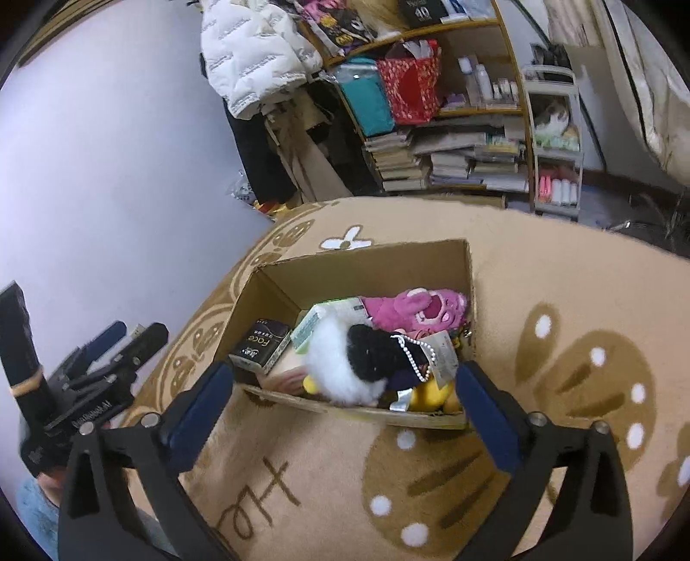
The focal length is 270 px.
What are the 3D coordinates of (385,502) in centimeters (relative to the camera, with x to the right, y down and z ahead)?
(4.0, 21.1, 19.4)

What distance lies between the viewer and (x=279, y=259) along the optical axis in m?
0.519

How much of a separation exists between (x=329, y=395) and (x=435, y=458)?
0.452 ft

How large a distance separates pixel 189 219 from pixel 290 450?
119.6cm

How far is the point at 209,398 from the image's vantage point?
8.4cm

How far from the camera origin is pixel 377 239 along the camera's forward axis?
439 millimetres

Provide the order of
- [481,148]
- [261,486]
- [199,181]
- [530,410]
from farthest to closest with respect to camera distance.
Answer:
[199,181]
[481,148]
[261,486]
[530,410]

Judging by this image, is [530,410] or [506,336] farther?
[506,336]

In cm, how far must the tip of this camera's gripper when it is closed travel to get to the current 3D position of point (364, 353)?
2.6

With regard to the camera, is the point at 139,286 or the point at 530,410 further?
the point at 139,286

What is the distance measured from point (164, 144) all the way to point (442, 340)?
1351 mm

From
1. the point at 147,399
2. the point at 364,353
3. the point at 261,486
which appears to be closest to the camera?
the point at 364,353

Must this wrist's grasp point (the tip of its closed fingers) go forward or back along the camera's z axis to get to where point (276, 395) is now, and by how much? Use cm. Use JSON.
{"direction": "forward", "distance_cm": 6.6}

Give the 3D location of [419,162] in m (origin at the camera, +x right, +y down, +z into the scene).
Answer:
(0.312, -0.510, 0.989)

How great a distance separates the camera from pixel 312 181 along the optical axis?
3.861 ft

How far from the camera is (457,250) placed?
214 millimetres

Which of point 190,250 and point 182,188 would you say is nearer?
point 182,188

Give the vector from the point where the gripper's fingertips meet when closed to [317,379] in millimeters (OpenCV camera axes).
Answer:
(-19, 24, 37)

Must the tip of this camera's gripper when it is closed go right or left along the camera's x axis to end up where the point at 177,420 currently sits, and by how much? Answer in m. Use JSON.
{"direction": "left", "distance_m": 0.055}

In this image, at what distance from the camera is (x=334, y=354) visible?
157 millimetres

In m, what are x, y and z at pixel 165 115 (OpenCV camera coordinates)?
(-0.844, -0.802, 0.845)

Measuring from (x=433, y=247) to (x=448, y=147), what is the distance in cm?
88.1

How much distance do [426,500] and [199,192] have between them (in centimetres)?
136.8

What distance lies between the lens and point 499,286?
0.287m

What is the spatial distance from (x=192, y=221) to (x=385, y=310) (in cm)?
120.3

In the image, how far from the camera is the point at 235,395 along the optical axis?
1.146ft

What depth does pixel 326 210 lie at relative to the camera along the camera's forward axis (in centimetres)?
58.0
